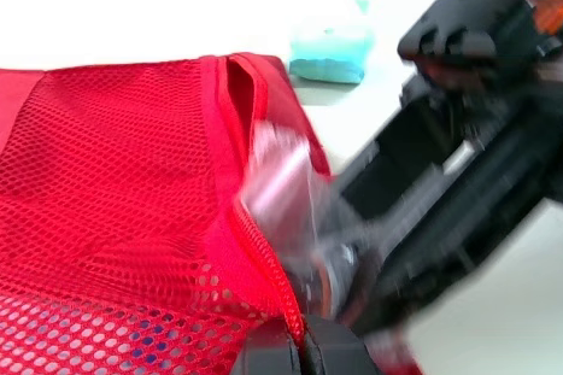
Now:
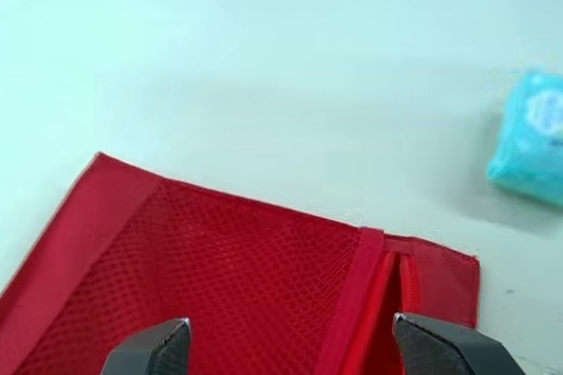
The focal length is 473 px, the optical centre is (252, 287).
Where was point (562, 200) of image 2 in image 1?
[345, 78]
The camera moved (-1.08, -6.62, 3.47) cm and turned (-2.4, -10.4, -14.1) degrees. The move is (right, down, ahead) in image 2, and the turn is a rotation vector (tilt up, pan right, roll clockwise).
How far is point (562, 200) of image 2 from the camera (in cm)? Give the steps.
Same point in image 1: (345, 78)
Lens distortion: small
With the camera's turn undone = (345, 78) rotated by (2.4, 10.4, 14.1) degrees = (497, 82)
Shift in y = 82 - 200 = -118 px
Pixels from centre = 82 - 287 = -205 px
Depth = (focal length · move down - pixels from centre · move ahead) / shift = (473 · (-6.62) - (-205) · 3.47) / (-118) = (-3131.26 - (-711.35)) / (-118) = -2419.91 / (-118) = 20.5 cm
